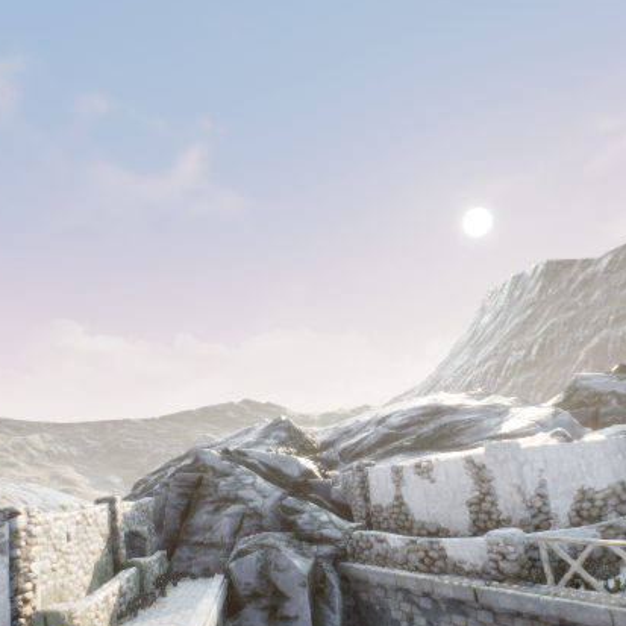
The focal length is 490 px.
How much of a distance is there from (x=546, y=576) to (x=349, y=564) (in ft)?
23.9

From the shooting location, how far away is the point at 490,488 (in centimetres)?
1216

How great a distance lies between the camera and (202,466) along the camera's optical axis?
63.6 feet

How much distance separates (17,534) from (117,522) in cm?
607

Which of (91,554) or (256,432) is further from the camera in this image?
(256,432)

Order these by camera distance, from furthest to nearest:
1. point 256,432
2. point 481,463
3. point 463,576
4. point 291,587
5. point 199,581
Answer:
point 256,432, point 199,581, point 291,587, point 481,463, point 463,576

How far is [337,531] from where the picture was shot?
16.4m

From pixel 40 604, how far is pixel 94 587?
150 inches

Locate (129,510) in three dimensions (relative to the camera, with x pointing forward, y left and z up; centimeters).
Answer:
(1670, 677, -736)

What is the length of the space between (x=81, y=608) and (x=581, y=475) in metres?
12.6

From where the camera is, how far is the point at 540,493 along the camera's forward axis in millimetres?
11910

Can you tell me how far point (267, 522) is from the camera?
16402mm

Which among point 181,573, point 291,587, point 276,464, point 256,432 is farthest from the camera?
point 256,432

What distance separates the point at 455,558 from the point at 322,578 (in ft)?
17.3

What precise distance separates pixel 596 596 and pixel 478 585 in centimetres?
282

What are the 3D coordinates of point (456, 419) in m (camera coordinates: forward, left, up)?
(27.63, -8.22, -6.37)

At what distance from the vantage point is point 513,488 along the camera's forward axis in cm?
1168

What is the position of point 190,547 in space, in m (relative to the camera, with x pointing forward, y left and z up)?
(17.38, 4.75, -9.16)

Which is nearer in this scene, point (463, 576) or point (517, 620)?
point (517, 620)

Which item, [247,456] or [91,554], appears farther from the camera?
[247,456]

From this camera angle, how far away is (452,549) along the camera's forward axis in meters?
11.8

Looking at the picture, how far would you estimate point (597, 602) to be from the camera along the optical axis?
28.2ft

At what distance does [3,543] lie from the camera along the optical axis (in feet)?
28.8
